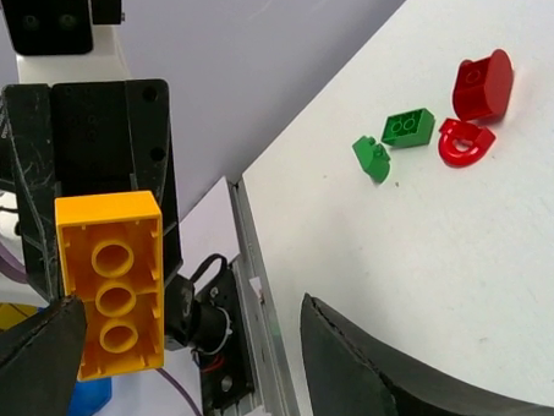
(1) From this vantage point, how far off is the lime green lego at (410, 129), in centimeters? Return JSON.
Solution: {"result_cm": 50.8}
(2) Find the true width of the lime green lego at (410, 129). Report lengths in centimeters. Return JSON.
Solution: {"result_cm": 5.1}
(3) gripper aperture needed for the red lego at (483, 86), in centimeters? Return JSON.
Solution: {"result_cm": 4.9}
